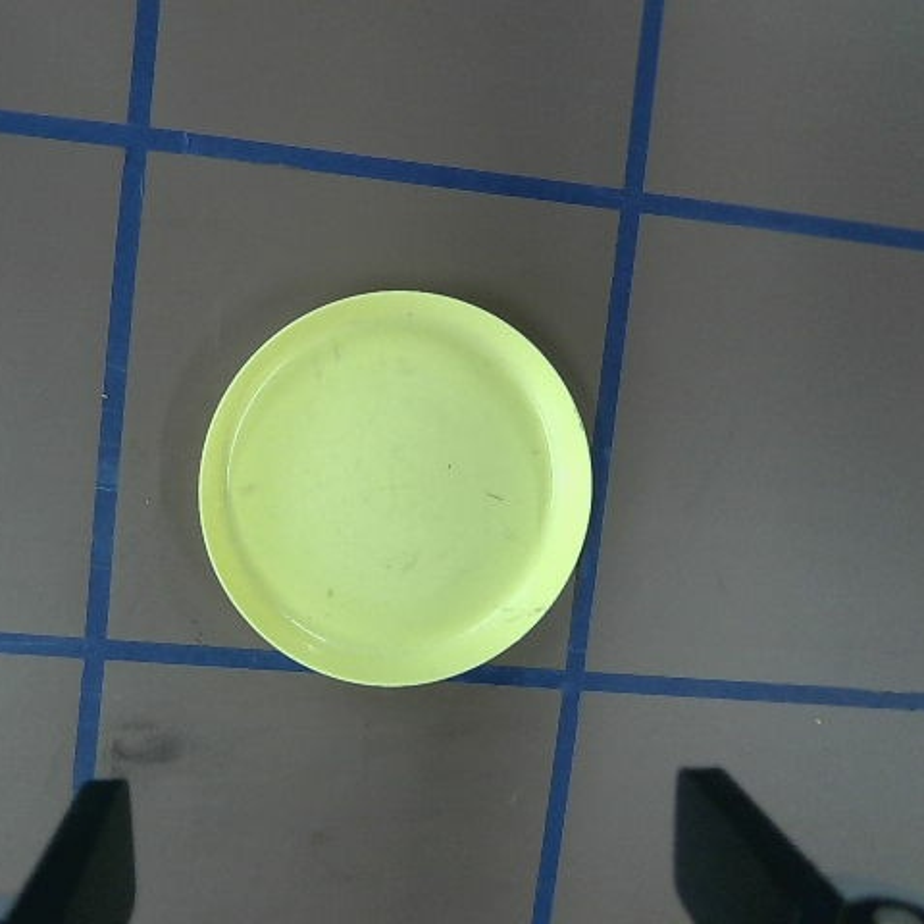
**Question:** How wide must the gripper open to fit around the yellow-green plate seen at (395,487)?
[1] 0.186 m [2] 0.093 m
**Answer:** 1

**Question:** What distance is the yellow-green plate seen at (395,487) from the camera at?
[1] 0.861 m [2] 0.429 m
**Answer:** 2

